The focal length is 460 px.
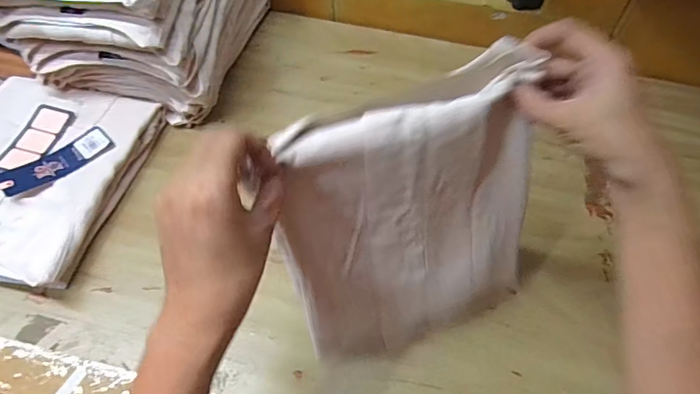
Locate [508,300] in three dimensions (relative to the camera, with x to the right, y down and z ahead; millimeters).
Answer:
(167, 110, 482)

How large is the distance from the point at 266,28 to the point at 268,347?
0.493m

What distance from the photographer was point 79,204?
0.494 meters

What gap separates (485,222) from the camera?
1.240 ft

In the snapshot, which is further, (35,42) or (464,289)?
(35,42)

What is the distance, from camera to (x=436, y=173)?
12.70 inches

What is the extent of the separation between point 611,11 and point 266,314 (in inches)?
23.25

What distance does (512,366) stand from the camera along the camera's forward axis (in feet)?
1.446

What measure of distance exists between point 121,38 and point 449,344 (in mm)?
466

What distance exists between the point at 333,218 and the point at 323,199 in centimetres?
2.1

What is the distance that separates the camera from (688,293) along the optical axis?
0.278m

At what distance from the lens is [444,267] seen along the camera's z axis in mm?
394

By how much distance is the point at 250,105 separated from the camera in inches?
25.09

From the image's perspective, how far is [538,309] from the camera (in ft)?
1.540

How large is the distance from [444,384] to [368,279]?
5.66 inches

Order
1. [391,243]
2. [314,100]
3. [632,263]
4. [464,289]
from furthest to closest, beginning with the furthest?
[314,100]
[464,289]
[391,243]
[632,263]

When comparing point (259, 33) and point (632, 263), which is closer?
point (632, 263)

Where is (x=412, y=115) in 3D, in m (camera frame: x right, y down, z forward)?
(0.040, -0.052, 0.293)

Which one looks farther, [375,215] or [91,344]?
[91,344]

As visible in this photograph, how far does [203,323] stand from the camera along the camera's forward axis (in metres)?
0.235

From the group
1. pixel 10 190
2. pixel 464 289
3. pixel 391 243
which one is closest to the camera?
pixel 391 243

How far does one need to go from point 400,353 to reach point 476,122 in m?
0.246

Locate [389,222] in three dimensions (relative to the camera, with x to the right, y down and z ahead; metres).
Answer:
(0.030, 0.019, 0.345)
